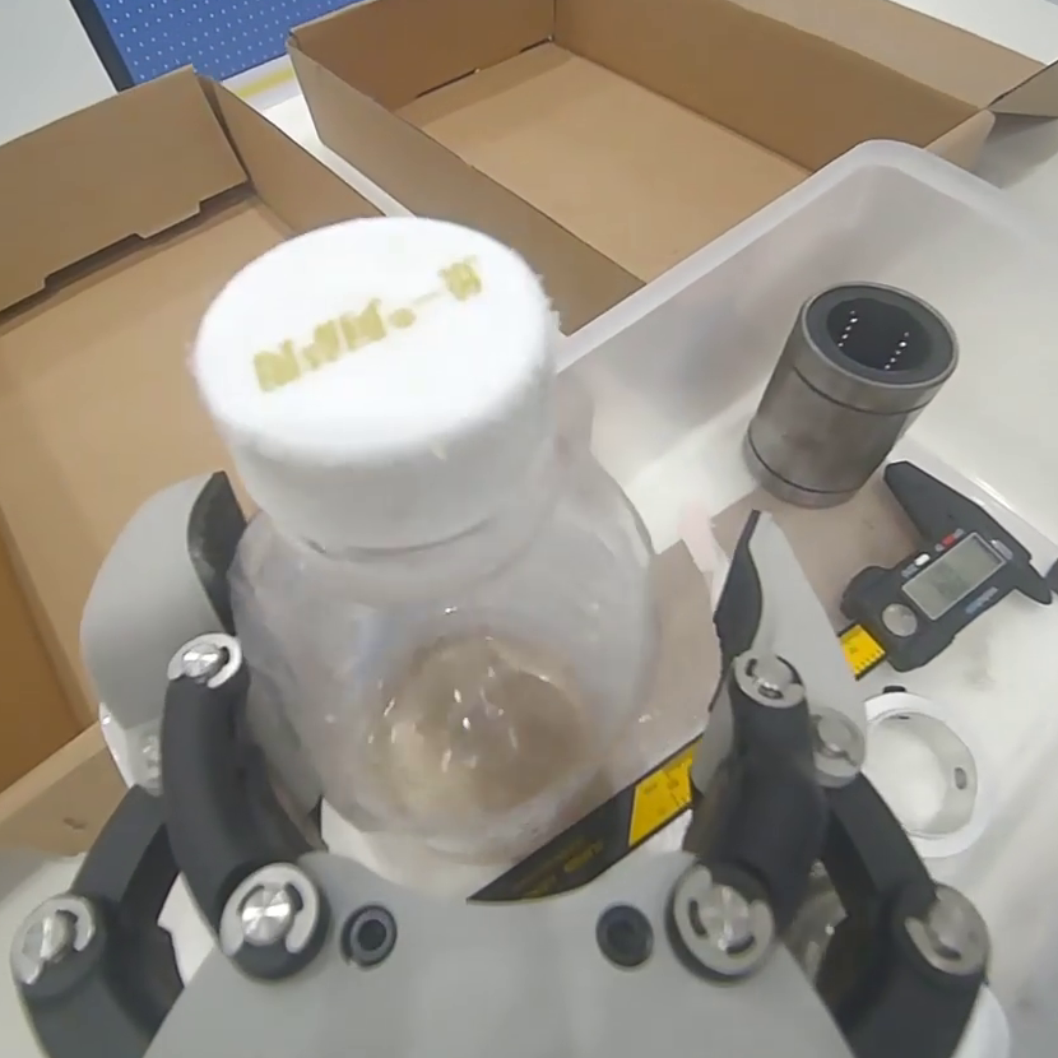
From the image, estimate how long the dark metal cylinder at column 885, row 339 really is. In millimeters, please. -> 82 millimeters
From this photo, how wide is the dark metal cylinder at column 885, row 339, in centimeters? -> 4.8 centimeters
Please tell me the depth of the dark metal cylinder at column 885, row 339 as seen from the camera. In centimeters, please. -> 20.9 centimeters
